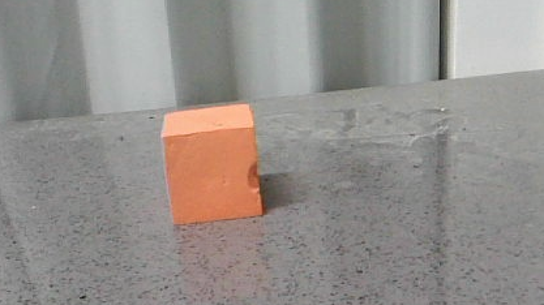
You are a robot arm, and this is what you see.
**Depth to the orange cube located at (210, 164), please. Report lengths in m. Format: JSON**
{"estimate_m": 0.395}

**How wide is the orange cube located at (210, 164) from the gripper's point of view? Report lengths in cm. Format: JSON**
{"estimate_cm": 5.7}

